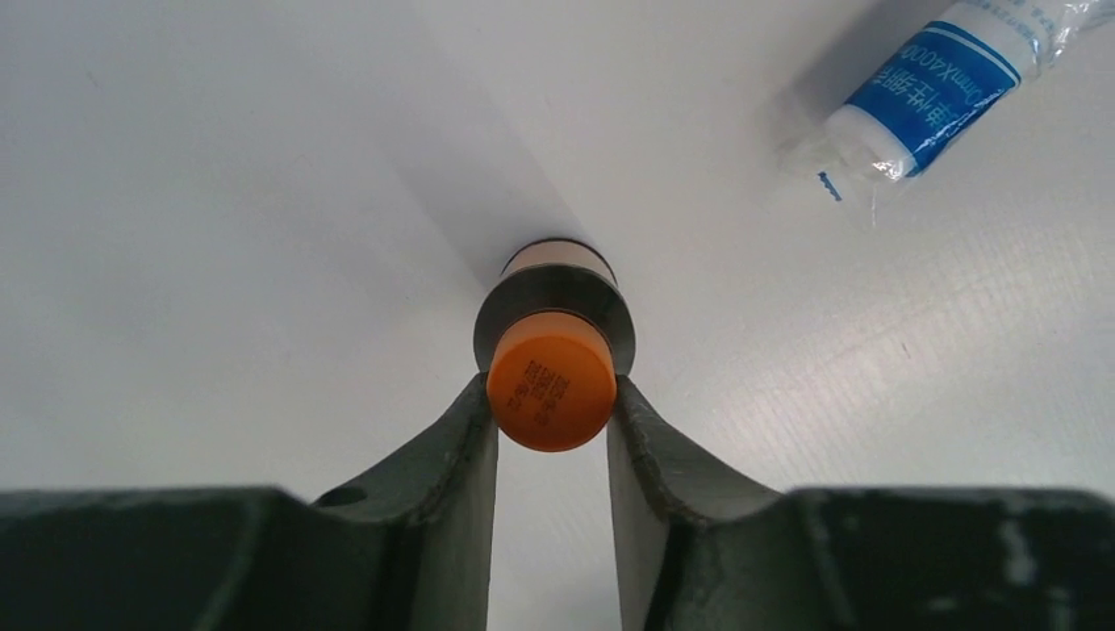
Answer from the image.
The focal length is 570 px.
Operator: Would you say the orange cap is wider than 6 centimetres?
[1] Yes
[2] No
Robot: [2]
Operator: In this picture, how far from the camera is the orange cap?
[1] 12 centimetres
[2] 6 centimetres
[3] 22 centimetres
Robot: [1]
